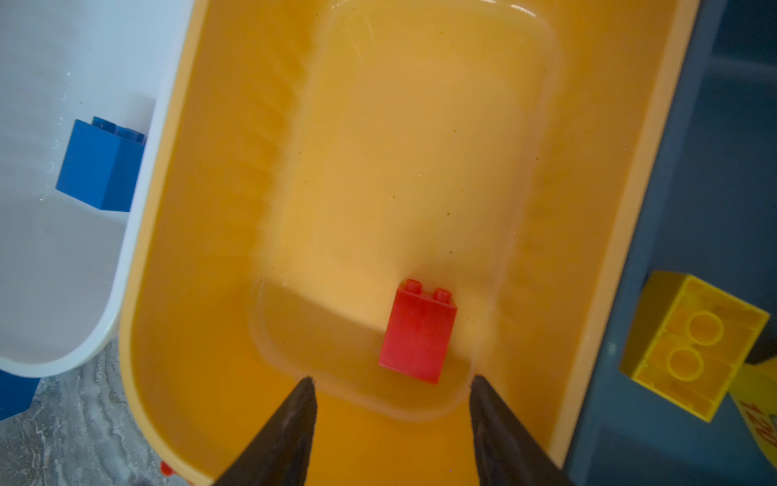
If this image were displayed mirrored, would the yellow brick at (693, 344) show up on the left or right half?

left

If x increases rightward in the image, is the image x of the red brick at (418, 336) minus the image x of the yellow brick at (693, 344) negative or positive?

negative

